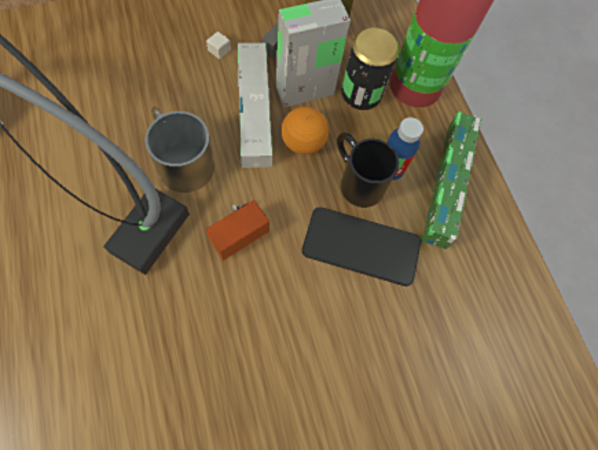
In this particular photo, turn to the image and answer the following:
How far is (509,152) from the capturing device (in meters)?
1.679

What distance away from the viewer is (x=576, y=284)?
5.052ft

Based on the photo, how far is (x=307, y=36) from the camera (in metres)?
0.643

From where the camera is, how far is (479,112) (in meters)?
1.725

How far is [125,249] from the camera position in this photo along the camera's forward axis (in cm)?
66.0

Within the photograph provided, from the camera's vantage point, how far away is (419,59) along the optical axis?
2.310 feet

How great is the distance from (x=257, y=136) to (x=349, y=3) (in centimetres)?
25.8

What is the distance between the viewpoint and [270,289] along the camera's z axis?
0.691 meters

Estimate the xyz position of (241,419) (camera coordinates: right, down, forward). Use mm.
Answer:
(-70, 232, 636)

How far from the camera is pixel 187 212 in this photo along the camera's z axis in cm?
70.4

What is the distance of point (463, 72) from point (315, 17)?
1.305 metres

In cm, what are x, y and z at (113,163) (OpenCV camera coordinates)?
(-22.8, -7.8, 62.0)

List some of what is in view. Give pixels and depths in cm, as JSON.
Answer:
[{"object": "mug", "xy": [179, 147], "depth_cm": 74.8}, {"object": "bottle", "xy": [406, 143], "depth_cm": 66.5}, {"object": "can", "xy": [369, 68], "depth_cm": 69.0}, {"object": "phone", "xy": [362, 247], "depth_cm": 71.0}]

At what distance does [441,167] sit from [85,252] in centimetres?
51.6
